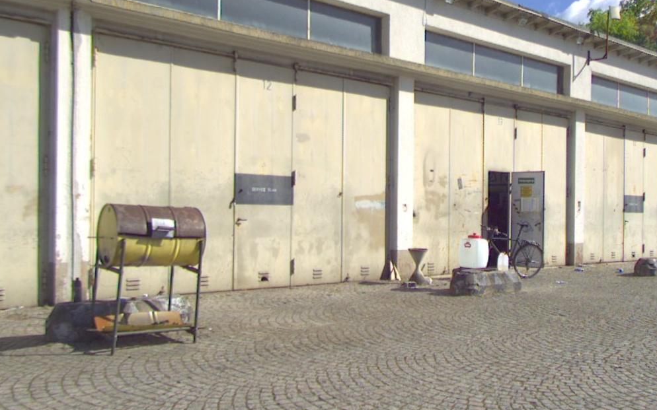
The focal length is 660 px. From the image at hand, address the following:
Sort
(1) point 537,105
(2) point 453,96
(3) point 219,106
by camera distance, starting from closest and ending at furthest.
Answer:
1. (3) point 219,106
2. (2) point 453,96
3. (1) point 537,105

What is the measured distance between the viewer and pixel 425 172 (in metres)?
12.9

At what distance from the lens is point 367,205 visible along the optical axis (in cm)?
1195

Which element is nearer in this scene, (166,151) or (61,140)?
(61,140)

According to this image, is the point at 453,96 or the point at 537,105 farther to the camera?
the point at 537,105

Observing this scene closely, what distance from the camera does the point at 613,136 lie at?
17128 mm

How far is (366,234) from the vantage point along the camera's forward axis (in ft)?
39.2

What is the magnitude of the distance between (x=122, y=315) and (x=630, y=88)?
15.7 meters

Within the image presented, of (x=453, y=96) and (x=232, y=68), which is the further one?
(x=453, y=96)

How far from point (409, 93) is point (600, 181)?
7.19 meters

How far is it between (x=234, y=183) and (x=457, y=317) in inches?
162

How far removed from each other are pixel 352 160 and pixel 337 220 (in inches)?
42.9

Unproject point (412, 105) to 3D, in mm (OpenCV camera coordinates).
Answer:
(1605, -1823, 12468)

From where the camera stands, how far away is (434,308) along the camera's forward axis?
28.9 feet

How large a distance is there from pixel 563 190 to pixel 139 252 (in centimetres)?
1210

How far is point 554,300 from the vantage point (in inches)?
386

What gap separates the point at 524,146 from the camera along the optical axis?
14.8 metres

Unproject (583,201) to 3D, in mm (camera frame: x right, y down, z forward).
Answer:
(6361, -82, 16012)

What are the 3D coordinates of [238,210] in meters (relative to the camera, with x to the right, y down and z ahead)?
(-1.40, 0.09, 10.39)

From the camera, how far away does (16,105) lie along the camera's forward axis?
8499 millimetres

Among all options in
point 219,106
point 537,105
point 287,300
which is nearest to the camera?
point 287,300

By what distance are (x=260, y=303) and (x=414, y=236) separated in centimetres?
431

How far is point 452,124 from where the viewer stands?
525 inches
